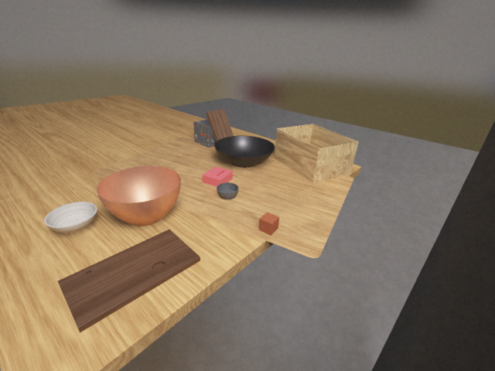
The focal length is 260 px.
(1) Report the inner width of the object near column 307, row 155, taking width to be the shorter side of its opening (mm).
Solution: 144
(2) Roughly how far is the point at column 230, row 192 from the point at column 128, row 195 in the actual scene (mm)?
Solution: 236
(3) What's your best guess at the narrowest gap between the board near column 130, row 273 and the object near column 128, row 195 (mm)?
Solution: 31
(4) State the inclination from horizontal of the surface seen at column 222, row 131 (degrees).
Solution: 59
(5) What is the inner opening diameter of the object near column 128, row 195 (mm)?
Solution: 156
